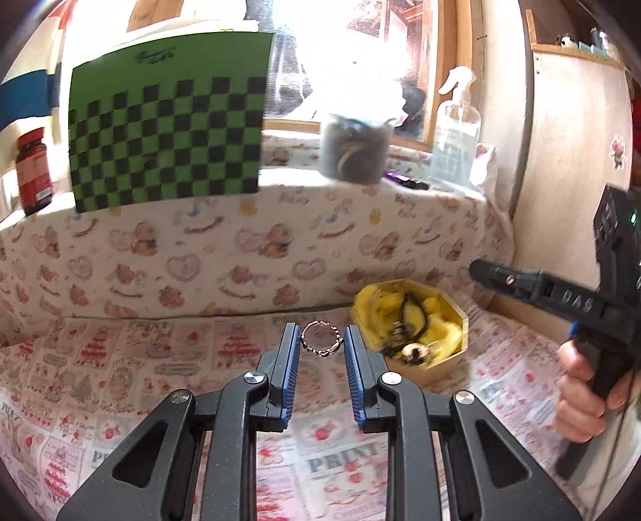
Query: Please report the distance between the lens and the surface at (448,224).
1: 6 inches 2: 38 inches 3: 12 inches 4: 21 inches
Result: 3
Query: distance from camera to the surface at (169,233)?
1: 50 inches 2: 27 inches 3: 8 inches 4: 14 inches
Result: 3
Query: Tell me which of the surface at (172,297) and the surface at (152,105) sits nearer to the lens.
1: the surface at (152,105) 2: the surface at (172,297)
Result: 1
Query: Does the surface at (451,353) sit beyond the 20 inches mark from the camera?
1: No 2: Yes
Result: 1
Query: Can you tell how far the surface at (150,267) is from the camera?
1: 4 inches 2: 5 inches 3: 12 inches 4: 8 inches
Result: 4
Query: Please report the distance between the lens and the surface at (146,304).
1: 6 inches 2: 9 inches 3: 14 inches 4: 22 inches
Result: 2
